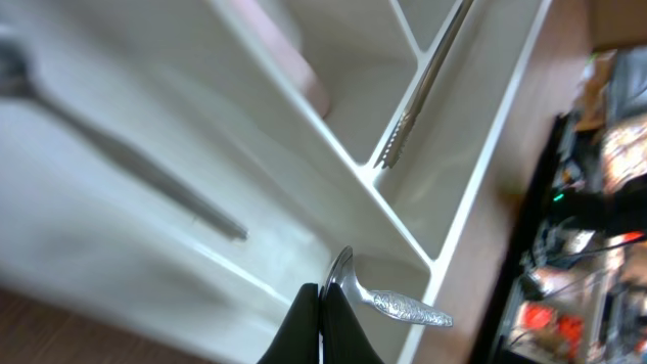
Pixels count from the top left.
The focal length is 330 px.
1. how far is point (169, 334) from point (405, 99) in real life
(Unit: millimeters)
163 mm
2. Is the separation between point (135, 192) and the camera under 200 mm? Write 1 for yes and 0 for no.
1
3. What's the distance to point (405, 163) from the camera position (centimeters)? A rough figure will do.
26 cm
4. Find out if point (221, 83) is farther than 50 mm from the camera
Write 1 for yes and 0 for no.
1
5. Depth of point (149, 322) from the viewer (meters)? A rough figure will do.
0.14 m
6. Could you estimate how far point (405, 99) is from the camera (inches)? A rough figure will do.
7 in
